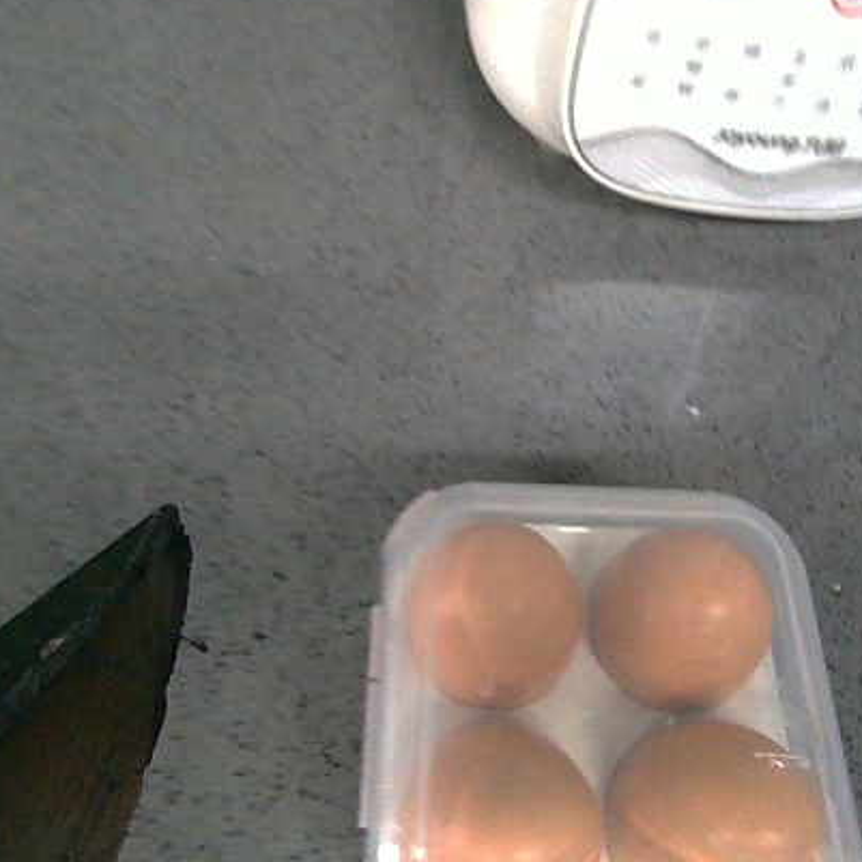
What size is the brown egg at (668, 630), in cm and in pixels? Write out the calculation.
True span ≈ 4.3 cm
Endpoints: (616, 683), (747, 552)
Apparent span = √((747 − 616)² + (683 − 552)²) = 185 px
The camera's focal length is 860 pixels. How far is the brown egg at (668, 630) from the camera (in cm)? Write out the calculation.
Depth = focal length × true span / apparent span = 860 × 4.3 / 185 = 20.0 cm
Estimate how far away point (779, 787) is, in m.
0.174
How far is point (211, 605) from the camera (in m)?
0.241
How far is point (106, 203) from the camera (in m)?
0.320
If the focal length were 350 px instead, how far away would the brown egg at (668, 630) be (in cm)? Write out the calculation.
Depth = focal length × true span / apparent span = 350 × 4.3 / 185 = 8.1 cm
